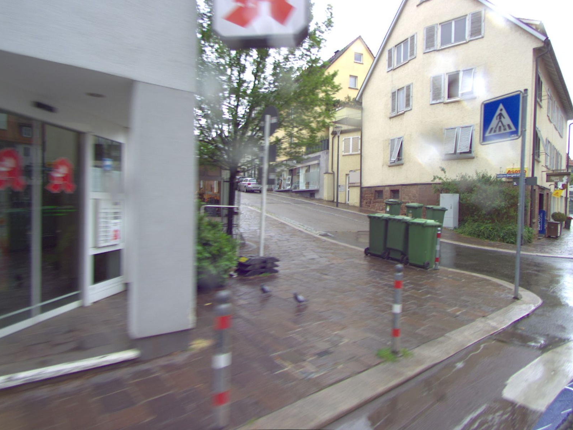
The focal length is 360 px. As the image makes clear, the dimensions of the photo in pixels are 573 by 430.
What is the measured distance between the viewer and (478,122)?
53.4ft

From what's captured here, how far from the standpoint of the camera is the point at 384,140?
20.9m

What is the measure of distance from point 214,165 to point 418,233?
199 inches

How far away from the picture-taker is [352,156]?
2646cm

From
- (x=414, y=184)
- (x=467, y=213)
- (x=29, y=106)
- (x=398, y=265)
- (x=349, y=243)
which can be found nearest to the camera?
(x=29, y=106)

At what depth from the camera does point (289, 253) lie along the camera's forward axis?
8999mm

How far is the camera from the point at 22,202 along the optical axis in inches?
311

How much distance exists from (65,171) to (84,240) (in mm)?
844

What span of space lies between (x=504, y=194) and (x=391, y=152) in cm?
765

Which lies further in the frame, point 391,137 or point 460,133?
point 391,137

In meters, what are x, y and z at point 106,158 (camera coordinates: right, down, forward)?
(-8.80, -2.64, 17.49)

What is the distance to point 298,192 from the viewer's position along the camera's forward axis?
32.8 meters

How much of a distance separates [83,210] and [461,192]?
48.7 ft

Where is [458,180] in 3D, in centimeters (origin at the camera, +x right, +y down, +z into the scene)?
(743, -144, 1520)

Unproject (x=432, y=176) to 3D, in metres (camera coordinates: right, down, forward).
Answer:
(7.37, -1.87, 17.85)

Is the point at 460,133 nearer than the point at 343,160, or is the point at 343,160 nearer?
the point at 460,133

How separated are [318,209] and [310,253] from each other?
38.2 ft

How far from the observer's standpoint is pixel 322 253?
29.5ft

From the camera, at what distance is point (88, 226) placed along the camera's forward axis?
14.7ft

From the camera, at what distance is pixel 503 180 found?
1479 centimetres

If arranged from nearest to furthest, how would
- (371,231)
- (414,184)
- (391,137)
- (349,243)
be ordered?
(371,231) < (349,243) < (414,184) < (391,137)

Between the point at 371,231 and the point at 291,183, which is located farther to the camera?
the point at 291,183

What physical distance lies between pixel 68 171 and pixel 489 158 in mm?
16864
